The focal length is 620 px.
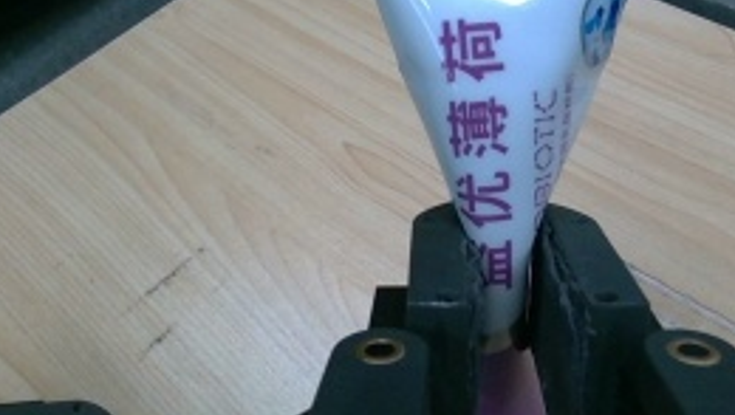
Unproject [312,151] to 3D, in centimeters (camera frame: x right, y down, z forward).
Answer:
(-2.5, -2.7, 29.6)

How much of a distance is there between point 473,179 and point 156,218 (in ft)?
0.755

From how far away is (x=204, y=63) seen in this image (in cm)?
34.2

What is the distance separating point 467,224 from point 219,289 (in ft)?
0.628

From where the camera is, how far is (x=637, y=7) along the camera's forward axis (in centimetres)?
32.7

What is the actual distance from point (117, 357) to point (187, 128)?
11.7 cm

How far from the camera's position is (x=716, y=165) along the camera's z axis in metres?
0.260

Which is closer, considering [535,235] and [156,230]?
[535,235]

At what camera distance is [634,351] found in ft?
0.226

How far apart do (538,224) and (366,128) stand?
0.711 ft

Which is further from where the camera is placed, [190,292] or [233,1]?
[233,1]

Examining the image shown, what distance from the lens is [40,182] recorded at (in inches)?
12.12

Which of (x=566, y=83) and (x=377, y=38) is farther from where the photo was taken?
(x=377, y=38)

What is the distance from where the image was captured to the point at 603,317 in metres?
0.071

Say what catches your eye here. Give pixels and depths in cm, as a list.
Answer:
- white tube [490, 46]: 7.1 cm

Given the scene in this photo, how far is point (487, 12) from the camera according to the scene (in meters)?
0.069

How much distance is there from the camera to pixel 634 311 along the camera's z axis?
0.071 meters

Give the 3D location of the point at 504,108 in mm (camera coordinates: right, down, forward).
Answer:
(17, -12, 75)
